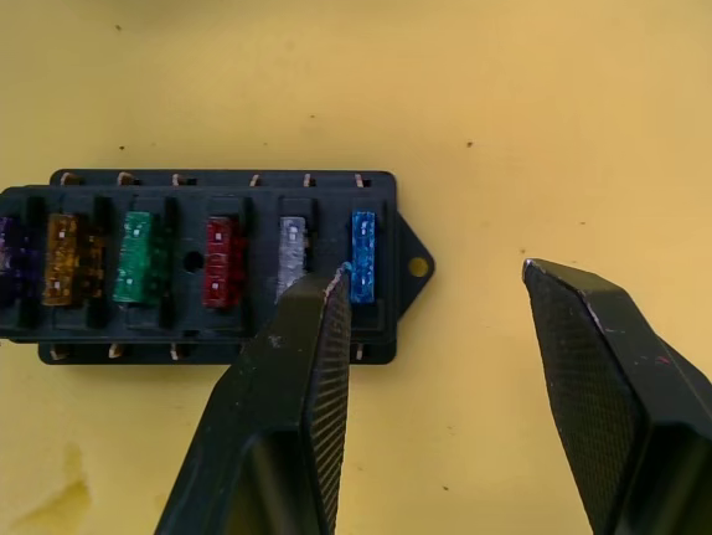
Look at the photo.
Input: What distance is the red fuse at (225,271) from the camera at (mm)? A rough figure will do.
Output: 122
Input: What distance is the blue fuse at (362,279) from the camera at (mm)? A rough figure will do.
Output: 126
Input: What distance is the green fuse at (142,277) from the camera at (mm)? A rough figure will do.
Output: 118
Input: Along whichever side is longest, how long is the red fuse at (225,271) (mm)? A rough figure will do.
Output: 22
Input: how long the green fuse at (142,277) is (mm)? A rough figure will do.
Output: 22
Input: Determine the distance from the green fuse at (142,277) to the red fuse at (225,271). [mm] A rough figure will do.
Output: 20
